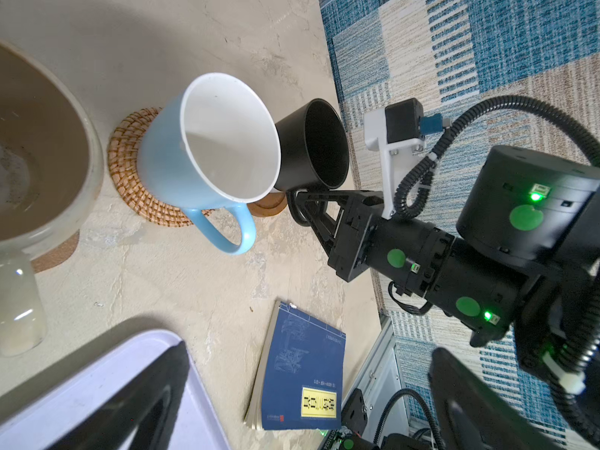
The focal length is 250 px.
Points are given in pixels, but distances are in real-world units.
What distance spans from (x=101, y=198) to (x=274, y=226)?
0.628ft

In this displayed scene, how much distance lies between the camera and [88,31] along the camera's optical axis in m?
0.21

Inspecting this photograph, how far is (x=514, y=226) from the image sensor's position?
0.15 metres

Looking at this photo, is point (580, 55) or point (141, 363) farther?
point (580, 55)

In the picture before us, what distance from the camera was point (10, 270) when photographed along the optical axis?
4.35 inches

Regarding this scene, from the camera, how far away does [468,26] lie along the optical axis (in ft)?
1.37

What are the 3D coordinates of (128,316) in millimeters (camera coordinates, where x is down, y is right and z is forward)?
(70, -141, 215)

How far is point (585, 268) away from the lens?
0.471ft

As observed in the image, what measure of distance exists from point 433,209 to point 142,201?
513 mm

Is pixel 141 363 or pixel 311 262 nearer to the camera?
pixel 141 363

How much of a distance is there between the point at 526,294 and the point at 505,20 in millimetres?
450

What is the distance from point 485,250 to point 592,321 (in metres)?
0.06

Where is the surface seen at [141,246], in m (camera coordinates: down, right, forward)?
(0.018, -0.138, 0.226)

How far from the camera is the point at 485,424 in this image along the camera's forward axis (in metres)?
0.07

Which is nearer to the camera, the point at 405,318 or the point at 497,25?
the point at 497,25

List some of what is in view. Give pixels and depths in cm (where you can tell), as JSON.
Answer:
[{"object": "beige cup", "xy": [20, 155], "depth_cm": 16.8}, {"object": "light blue cup", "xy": [203, 155]}, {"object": "brown wooden coaster", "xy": [270, 205], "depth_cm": 33.7}, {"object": "woven rattan coaster", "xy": [133, 187], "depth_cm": 22.0}]

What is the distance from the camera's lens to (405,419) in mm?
645

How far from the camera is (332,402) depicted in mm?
394
